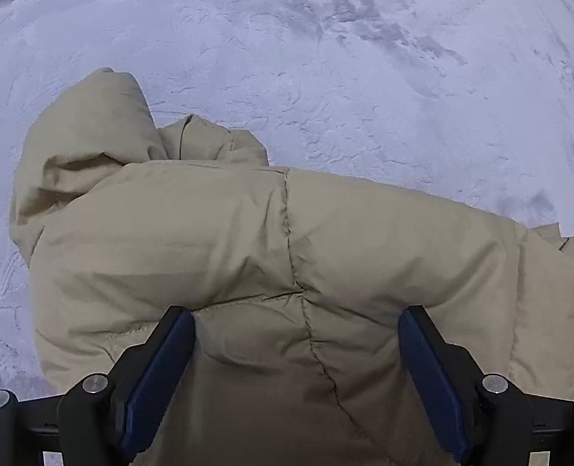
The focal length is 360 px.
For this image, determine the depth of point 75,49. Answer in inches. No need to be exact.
9 inches

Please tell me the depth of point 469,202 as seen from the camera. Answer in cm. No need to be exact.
26 centimetres

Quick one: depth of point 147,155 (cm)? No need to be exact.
13 centimetres

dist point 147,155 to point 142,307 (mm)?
55 millimetres

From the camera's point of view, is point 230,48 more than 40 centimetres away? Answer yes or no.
no

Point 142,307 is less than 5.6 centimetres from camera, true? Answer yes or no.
no

